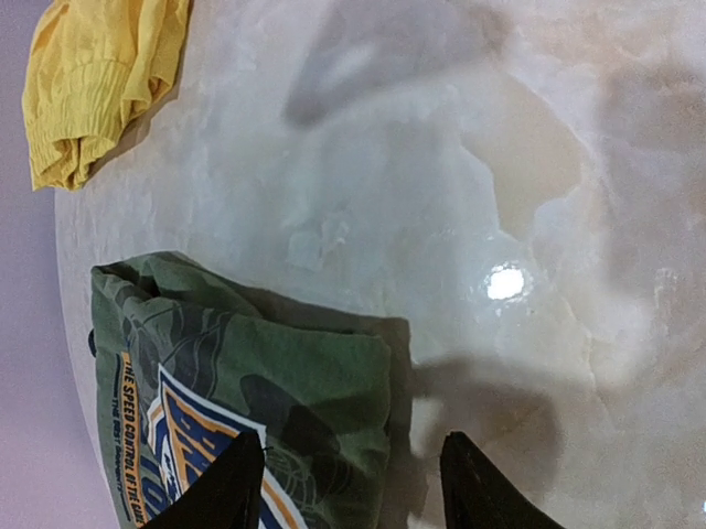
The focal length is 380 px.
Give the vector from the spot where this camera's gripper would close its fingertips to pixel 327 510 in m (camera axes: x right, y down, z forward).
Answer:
(-0.008, 0.026, 0.006)

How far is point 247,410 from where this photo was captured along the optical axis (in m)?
0.106

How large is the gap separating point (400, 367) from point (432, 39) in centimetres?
10.1

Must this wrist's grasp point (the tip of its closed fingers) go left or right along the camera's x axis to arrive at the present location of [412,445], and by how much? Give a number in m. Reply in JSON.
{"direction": "right", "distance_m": 0.020}

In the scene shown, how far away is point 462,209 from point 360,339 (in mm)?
46

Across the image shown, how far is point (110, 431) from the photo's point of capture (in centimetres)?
19.2

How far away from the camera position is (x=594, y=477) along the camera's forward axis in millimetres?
79

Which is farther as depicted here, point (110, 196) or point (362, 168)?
point (110, 196)

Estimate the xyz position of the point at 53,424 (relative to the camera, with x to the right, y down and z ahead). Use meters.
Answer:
(-0.401, 0.224, 0.363)

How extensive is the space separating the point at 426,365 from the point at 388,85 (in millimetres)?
86

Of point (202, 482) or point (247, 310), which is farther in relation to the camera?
point (247, 310)

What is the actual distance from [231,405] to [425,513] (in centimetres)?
7.8

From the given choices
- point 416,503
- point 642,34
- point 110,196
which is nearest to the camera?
point 642,34

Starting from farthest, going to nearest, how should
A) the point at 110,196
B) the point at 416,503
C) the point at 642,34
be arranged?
1. the point at 110,196
2. the point at 416,503
3. the point at 642,34

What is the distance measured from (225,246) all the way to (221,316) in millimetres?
45

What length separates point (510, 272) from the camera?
0.092 m

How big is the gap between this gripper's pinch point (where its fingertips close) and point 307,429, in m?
0.015

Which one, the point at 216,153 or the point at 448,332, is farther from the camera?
the point at 216,153

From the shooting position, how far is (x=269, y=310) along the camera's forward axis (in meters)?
0.144

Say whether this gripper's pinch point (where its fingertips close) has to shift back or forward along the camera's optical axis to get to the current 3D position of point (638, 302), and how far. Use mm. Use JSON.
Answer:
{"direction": "back", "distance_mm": 19}

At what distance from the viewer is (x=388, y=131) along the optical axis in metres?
0.109

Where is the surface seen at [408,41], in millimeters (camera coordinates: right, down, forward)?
(18, -67, 102)

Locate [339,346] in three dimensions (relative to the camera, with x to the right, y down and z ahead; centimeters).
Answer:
(-0.3, 2.5, 10.5)

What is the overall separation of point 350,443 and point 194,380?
0.057 meters

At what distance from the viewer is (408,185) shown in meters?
0.107

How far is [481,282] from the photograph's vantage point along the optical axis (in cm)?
9.7

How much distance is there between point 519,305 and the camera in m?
0.091
